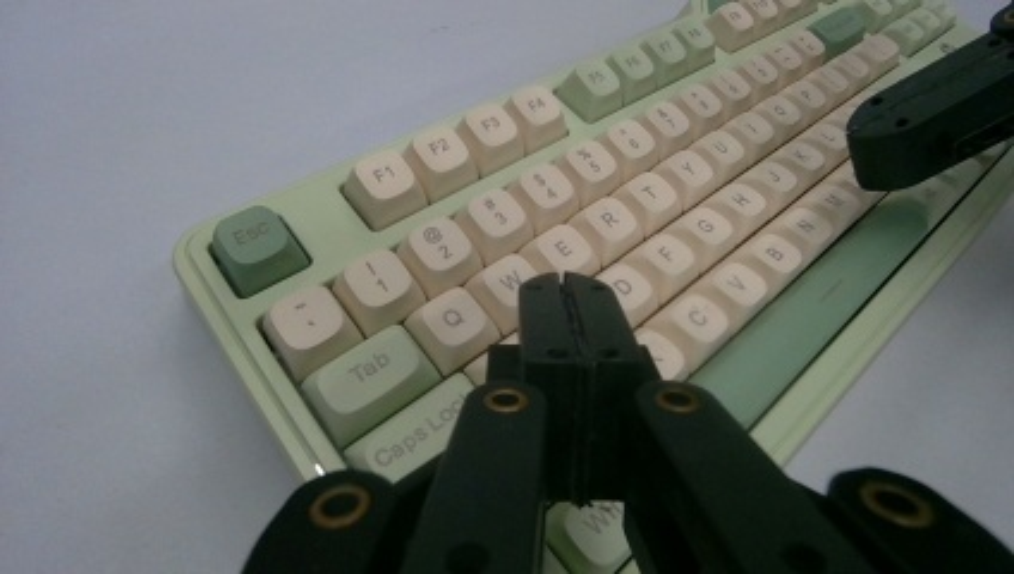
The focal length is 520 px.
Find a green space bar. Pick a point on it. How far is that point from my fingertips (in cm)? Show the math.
Where the fingertips would meet: at (551, 321), depth ≈ 11.4 cm
Green space bar: at (754, 367), depth ≈ 13.3 cm
Ahead = object depth − fingertip depth = 13.3 − 11.4 = 1.9 cm
Right of the fingertips ≈ 5.4 cm
Down from the fingertips ≈ 1.3 cm
Distance = √(ahead² + right² + down²) = √(1.9² + 5.4² + 1.3²) = 5.9 cm
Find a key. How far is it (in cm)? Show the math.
Position in the image: (312, 331)
Edge pixels: (276, 349), (340, 307)
Size in the image = √((340 − 276)² + (349 − 307)²) = 77 px
Real size ≈ 1.7 cm
Depth = focal length × real size ÷ size in the image = 520 × 1.7 ÷ 77 = 11.5 cm
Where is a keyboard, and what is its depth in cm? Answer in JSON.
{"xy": [649, 173], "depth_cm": 16.5}
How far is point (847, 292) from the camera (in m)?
0.150
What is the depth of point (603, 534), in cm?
10.5
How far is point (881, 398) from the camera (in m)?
0.163
